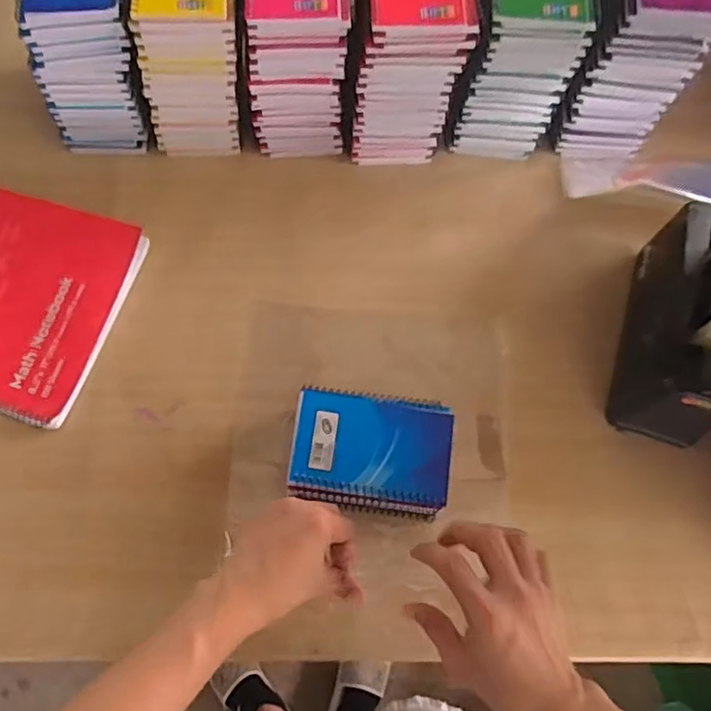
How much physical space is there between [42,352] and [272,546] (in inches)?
12.68

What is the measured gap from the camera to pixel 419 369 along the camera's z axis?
627 millimetres

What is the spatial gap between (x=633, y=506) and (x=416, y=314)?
268mm

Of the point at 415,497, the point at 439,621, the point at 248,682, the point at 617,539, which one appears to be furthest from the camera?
the point at 248,682

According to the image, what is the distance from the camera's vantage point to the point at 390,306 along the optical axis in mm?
647

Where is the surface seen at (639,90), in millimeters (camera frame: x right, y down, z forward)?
(277, -260, 668)

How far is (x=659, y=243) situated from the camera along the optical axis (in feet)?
2.170

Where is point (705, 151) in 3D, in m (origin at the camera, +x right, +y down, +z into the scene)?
(0.432, -0.253, 0.852)

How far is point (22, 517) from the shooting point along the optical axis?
0.527 meters

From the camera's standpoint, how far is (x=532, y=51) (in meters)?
0.615

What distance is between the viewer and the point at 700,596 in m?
0.575

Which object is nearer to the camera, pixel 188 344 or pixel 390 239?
pixel 188 344

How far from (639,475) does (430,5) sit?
18.29 inches

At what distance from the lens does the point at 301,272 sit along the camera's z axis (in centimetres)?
64.3

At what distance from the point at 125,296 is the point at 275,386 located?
0.174 meters

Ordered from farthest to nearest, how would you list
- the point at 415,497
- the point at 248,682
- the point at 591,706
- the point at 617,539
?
the point at 248,682 > the point at 617,539 > the point at 415,497 > the point at 591,706

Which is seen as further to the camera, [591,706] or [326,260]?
[326,260]

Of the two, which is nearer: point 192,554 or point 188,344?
point 192,554

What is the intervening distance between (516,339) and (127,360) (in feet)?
1.245

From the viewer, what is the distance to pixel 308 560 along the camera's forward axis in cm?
42.0

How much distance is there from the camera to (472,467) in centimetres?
59.4

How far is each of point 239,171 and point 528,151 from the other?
0.320 metres

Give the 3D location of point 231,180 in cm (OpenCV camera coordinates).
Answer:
(-13.7, -19.0, 68.0)
